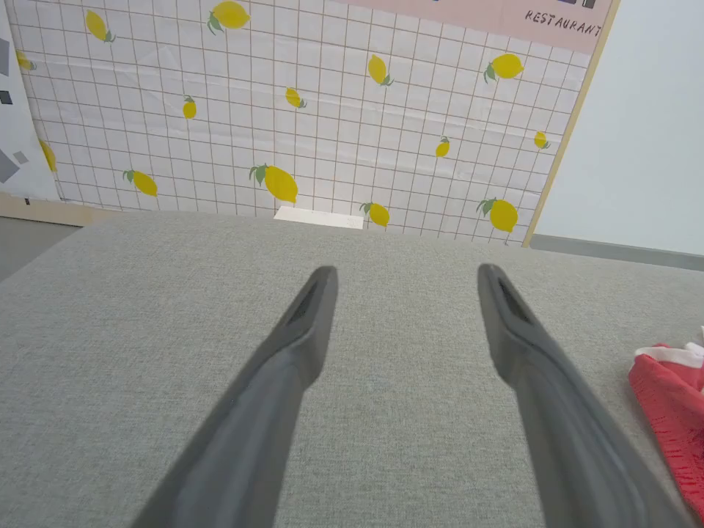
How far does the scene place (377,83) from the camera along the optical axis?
807mm

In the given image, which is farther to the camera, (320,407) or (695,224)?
(695,224)

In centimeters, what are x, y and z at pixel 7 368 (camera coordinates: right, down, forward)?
(-22.4, 6.8, 25.1)

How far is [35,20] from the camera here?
78.4cm

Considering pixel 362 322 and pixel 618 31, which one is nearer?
pixel 362 322

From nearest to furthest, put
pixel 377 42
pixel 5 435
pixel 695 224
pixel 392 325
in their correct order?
pixel 5 435, pixel 392 325, pixel 377 42, pixel 695 224

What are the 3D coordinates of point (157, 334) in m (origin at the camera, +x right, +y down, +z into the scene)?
(-0.143, 0.051, 0.283)

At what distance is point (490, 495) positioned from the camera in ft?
0.638

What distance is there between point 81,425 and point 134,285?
13.9 cm

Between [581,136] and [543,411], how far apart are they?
1185 millimetres

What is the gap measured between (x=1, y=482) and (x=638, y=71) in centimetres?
134.2

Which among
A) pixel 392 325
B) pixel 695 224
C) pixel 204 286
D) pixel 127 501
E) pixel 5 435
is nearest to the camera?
pixel 127 501

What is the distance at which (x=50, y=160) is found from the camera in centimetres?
96.7

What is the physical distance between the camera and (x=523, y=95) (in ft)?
2.597

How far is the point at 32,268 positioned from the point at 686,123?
1468 millimetres

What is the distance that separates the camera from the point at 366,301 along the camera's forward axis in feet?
1.073

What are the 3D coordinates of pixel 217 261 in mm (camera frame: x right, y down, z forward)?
(-131, -3, 369)

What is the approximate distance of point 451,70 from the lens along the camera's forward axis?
30.67 inches

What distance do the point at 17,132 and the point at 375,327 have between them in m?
1.112

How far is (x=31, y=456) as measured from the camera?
0.203 metres

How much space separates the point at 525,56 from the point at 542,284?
63.8 centimetres

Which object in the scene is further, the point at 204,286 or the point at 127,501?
the point at 204,286

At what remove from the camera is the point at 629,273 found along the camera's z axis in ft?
1.399
